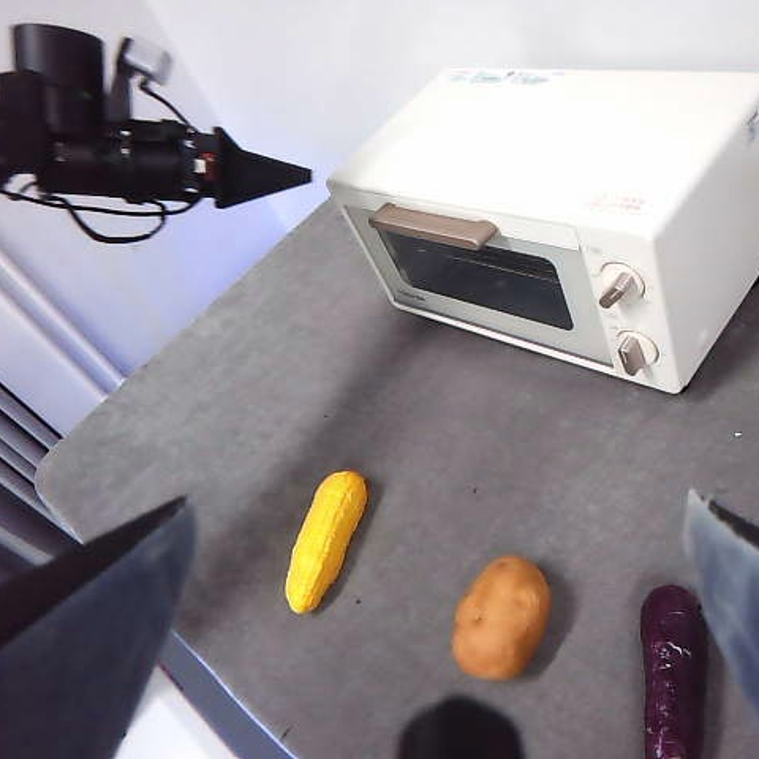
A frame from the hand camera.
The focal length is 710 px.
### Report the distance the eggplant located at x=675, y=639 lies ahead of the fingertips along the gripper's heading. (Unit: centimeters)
Close to 26.4 cm.

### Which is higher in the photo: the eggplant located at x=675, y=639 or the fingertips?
In the photo, the fingertips appear higher than the eggplant located at x=675, y=639.

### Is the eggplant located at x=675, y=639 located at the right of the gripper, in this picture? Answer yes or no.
yes

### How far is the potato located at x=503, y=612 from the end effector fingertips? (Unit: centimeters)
Approximately 3.9 cm.

